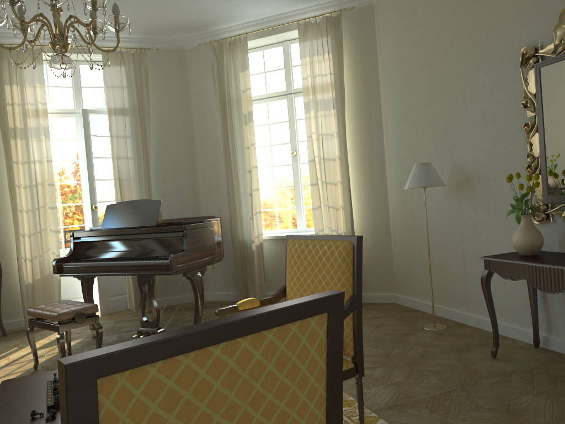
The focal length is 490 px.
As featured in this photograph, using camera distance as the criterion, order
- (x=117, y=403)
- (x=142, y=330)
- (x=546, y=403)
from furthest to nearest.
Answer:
(x=142, y=330)
(x=546, y=403)
(x=117, y=403)

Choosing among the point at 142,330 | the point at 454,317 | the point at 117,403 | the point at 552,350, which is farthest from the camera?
the point at 142,330

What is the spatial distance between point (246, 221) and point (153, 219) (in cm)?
164

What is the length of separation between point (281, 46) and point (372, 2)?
4.46ft

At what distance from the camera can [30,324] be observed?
428 cm

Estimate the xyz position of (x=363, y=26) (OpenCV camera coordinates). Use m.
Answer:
(0.95, -2.17, 5.73)

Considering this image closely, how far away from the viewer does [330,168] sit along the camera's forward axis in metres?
5.79

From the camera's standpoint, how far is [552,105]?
354cm

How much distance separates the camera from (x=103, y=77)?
6698 mm

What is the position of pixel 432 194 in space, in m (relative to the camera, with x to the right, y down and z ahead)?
(1.53, -0.18, 4.97)

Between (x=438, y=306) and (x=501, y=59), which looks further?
(x=438, y=306)

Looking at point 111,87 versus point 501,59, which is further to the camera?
point 111,87

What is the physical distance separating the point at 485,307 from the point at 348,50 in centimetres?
328

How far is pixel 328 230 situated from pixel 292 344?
4.87 m

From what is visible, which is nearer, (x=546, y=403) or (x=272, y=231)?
(x=546, y=403)

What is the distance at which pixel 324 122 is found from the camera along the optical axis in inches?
229

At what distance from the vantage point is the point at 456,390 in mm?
3170

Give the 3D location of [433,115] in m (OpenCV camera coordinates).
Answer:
(1.50, -0.96, 4.85)

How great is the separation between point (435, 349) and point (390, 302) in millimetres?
1765

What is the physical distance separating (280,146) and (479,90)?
2.92 meters

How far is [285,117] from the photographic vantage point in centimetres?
654

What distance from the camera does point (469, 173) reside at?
4.45 meters

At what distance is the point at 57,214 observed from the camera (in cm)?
650
